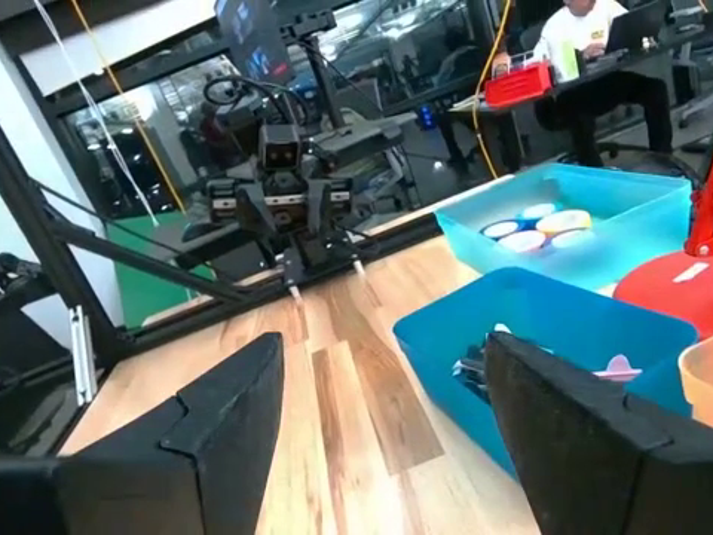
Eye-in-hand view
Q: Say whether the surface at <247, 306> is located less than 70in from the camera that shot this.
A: yep
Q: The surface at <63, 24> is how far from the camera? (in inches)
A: 130.5in
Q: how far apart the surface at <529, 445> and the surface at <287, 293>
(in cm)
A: 70.0cm
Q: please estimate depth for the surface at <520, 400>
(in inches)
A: 3.5in
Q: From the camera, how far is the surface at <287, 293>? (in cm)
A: 77.2cm
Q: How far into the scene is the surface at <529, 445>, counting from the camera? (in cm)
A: 8.7cm
